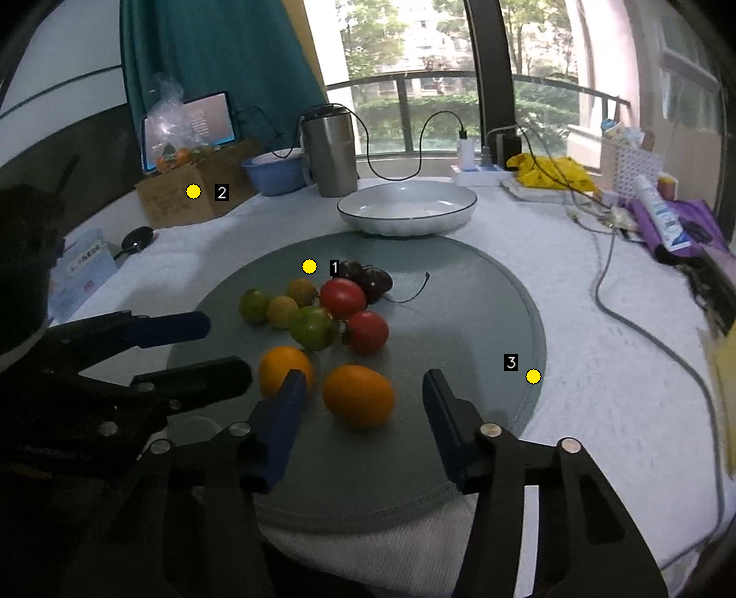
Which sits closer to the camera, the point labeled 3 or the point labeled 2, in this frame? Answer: the point labeled 3
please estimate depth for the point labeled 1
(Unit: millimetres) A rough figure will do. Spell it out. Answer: two hundred ninety-three millimetres
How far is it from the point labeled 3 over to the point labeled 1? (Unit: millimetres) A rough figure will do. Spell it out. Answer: two hundred thirty-three millimetres
